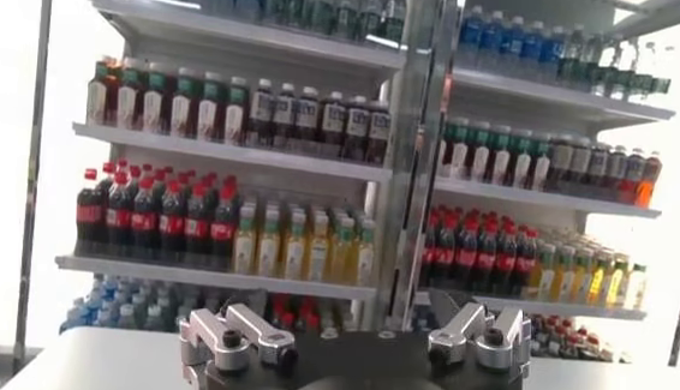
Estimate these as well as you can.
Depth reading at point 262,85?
1.13 m from the camera.
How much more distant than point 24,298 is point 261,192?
Depth difference is 0.44 m.
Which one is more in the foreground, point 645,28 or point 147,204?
Point 147,204, it seems.
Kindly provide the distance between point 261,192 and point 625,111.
~1.27 m
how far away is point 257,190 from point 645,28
They're about 1.62 m apart.
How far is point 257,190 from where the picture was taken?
Looks like 1.39 m.
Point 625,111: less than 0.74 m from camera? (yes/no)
No
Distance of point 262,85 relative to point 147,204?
It comes to 0.46 m.
